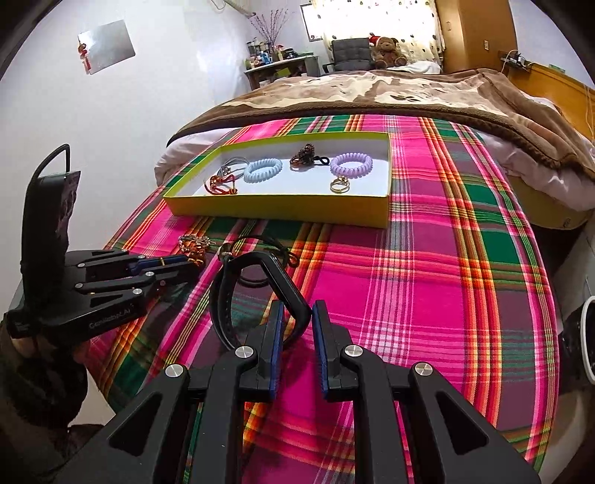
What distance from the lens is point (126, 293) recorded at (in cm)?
12.1

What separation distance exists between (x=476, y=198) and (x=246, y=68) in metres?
2.76

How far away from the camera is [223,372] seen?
6.3 centimetres

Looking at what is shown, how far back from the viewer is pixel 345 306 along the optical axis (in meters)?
0.15

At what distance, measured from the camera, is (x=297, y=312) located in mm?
113

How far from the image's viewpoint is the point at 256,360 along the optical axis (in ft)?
0.24

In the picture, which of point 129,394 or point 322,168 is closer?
point 129,394

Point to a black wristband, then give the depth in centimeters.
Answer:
[223, 298], 13.2 centimeters

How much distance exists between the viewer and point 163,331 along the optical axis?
164mm

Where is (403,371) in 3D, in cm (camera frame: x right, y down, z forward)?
(3.8, 4.3, 6.6)

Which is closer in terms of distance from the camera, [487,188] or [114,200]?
[487,188]

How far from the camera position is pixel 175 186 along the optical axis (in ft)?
0.94

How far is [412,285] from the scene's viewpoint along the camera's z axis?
5.80 inches

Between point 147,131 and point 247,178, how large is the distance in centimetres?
150.3

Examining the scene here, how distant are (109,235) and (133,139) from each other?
2.124ft

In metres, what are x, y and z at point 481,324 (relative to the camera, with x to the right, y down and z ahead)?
(0.126, 0.050, 0.111)

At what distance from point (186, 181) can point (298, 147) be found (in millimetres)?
173

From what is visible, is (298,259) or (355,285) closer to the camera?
(355,285)
